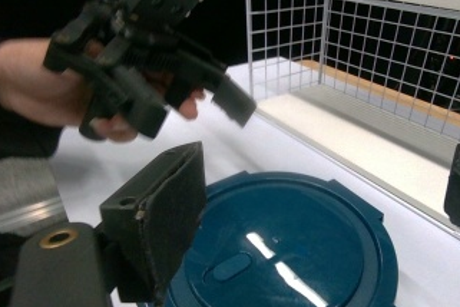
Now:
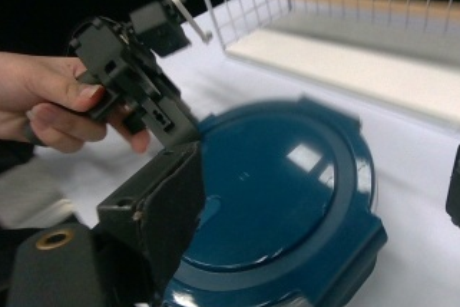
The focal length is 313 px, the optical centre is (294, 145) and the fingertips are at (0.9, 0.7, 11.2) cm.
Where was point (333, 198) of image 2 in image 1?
[358, 284]
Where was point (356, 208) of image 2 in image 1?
[379, 300]
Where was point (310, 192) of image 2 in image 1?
[336, 271]
